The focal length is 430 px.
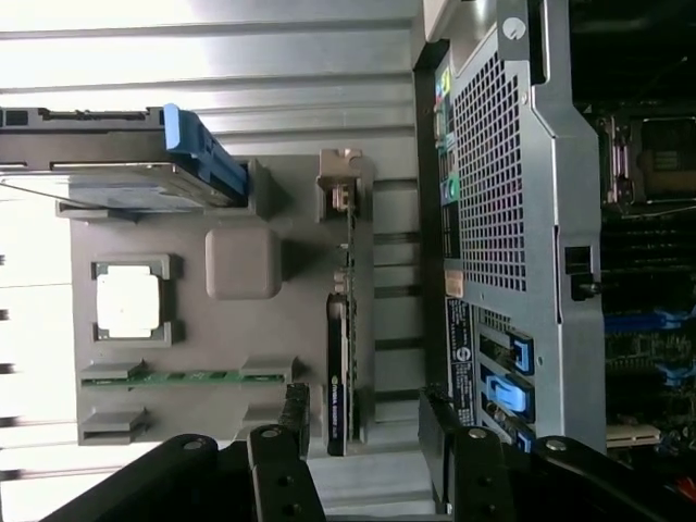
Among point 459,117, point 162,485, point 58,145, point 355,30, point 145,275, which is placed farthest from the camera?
point 355,30

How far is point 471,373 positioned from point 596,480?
0.763 ft

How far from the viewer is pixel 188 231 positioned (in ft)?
1.012

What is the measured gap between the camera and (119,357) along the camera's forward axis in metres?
0.307

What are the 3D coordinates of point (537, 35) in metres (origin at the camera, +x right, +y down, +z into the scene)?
(0.076, -0.092, 0.170)

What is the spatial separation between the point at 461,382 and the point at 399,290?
0.080 metres

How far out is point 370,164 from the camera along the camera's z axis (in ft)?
1.041

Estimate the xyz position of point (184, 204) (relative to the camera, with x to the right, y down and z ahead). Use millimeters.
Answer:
(-101, -38, 265)

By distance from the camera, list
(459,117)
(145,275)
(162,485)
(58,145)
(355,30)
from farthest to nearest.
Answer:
(355,30) → (145,275) → (459,117) → (58,145) → (162,485)

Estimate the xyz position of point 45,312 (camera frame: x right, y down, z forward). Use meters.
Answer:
(-0.223, 0.034, 0.312)

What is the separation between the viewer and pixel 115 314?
0.293 meters

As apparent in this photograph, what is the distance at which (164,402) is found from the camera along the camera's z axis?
311 mm

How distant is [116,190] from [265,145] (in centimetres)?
13.2

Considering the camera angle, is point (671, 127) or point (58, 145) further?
point (671, 127)

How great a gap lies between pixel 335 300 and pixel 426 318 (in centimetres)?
9.2

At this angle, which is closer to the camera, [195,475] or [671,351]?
[195,475]

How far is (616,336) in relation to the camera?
312mm

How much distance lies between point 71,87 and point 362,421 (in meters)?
0.318

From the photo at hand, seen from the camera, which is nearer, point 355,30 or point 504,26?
point 504,26

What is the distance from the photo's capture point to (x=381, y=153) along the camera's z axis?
31.9 centimetres

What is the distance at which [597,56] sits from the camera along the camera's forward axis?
30.2 centimetres

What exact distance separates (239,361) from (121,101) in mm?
210

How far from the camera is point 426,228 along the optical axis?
30.6cm
